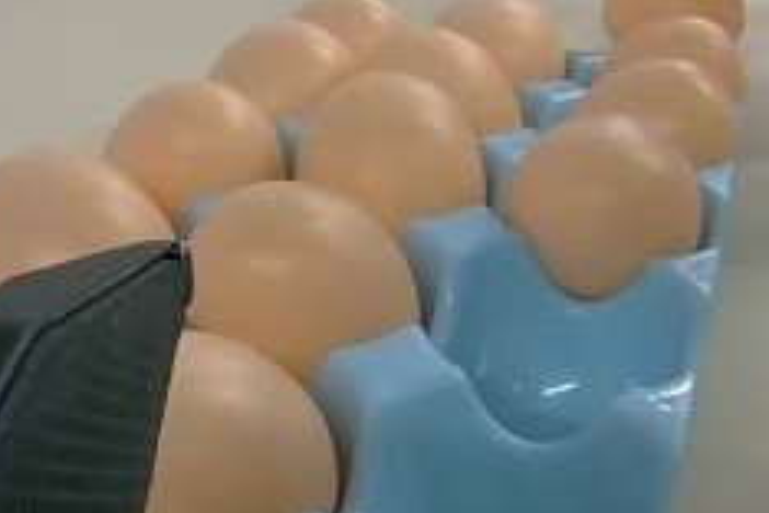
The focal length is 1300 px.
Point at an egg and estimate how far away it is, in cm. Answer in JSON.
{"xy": [609, 205], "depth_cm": 26.1}
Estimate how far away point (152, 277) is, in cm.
9.5
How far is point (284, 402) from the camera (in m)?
0.189
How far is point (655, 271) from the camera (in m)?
0.252
